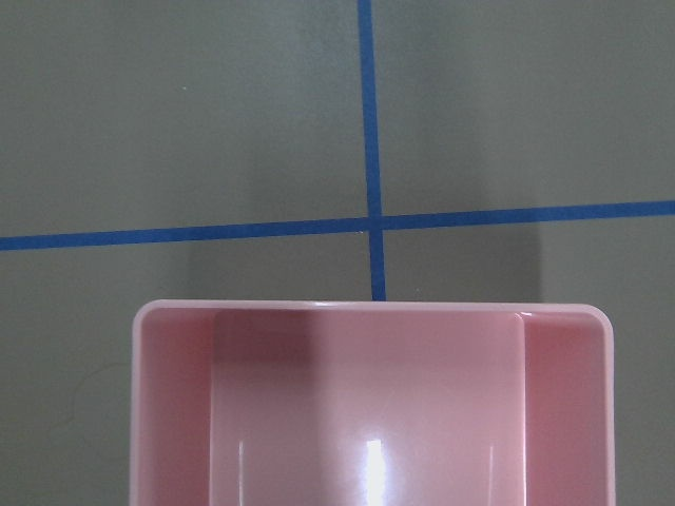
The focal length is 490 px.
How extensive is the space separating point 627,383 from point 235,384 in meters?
0.279

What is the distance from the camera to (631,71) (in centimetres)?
35.0

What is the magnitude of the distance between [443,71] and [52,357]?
0.362m

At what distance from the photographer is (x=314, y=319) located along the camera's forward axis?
35.4 centimetres

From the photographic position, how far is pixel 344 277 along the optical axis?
0.357 m

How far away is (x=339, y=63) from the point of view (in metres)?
0.362

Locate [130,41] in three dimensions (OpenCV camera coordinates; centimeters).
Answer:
(-15.9, -16.0, 37.1)

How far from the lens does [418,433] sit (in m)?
0.346

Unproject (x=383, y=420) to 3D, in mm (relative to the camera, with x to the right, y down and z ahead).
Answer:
(32, 121, 348)

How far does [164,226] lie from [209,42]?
5.61 inches

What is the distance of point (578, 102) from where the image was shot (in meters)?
0.351

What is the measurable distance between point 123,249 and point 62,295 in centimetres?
5.9

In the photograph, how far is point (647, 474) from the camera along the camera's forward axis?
34.0 cm

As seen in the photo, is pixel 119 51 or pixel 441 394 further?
pixel 119 51

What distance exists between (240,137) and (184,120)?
0.149 ft

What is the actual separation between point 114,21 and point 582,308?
38.1 cm

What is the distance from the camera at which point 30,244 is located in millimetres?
371

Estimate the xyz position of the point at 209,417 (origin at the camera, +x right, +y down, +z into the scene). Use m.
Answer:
(-0.094, 0.121, 0.354)

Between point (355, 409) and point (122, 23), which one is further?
point (122, 23)

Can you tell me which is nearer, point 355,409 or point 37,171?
point 355,409

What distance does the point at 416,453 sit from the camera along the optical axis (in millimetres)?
346
